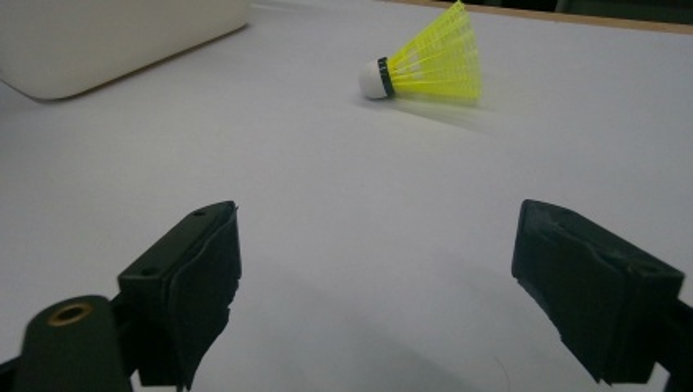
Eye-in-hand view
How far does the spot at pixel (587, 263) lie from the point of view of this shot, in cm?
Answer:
approx. 7.2 cm
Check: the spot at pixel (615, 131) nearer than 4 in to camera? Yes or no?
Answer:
no
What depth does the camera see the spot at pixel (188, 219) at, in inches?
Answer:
approx. 3.3 in
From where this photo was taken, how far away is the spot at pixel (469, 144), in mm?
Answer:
approx. 215 mm
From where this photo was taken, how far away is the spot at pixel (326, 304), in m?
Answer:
approx. 0.142 m
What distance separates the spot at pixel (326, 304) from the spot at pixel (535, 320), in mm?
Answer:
approx. 79 mm
